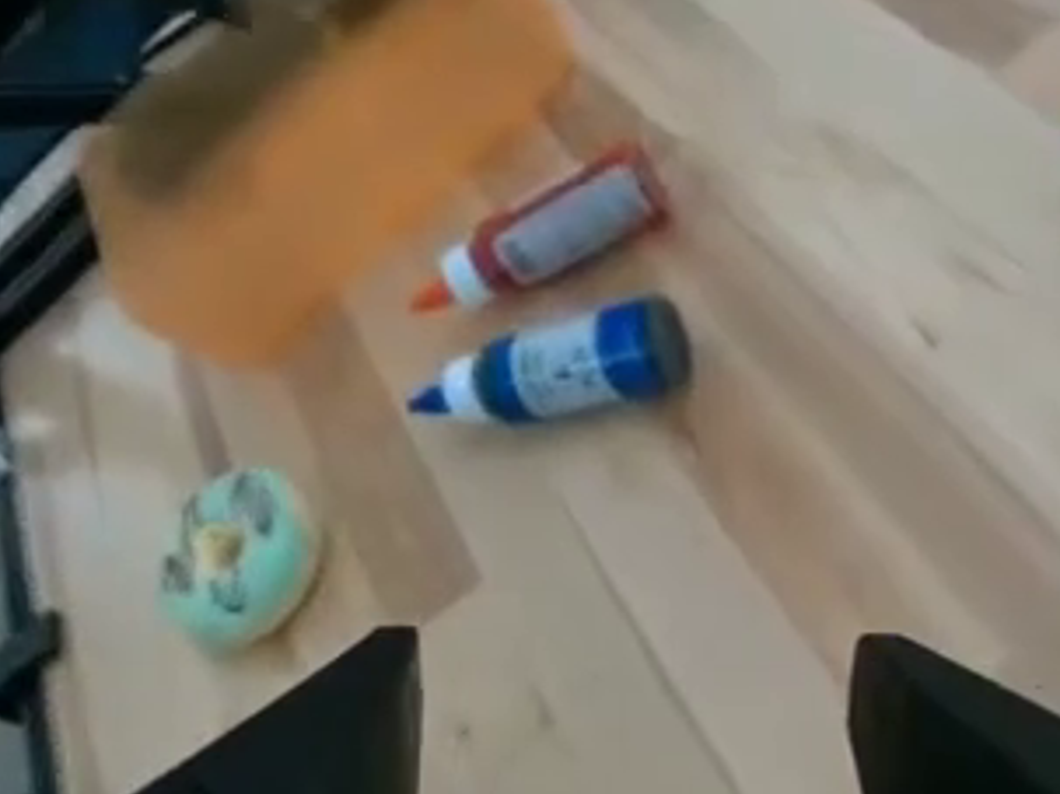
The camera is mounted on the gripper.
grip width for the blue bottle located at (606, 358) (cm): 3.3
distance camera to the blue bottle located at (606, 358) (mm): 418
